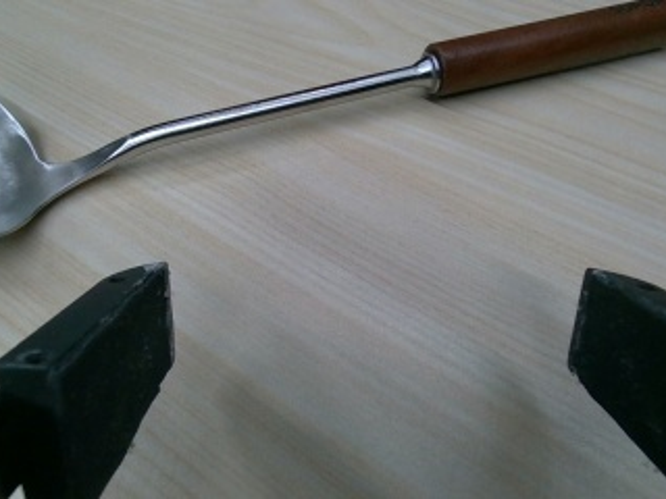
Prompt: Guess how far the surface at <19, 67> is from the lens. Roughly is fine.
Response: approximately 173 millimetres

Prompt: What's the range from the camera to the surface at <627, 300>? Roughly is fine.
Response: approximately 75 millimetres

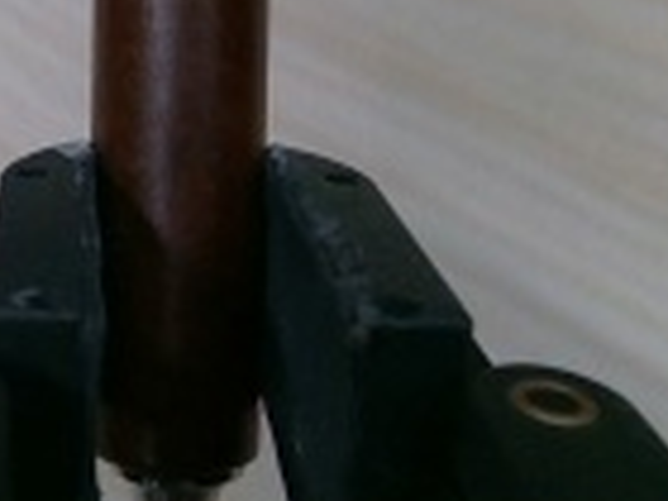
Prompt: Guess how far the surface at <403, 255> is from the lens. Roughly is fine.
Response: approximately 82 millimetres

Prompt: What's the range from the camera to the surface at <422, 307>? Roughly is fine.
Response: approximately 75 millimetres

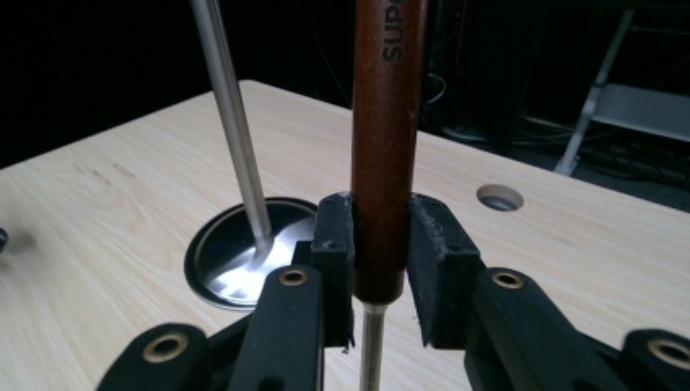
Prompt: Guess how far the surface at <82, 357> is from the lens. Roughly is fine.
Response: approximately 264 millimetres

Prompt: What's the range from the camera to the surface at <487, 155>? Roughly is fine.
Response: approximately 447 millimetres

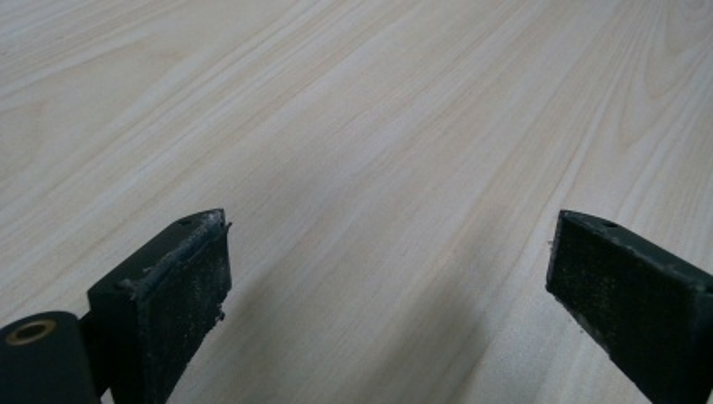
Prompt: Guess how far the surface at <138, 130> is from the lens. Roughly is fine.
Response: approximately 140 millimetres

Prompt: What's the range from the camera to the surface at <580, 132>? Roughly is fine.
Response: approximately 162 millimetres

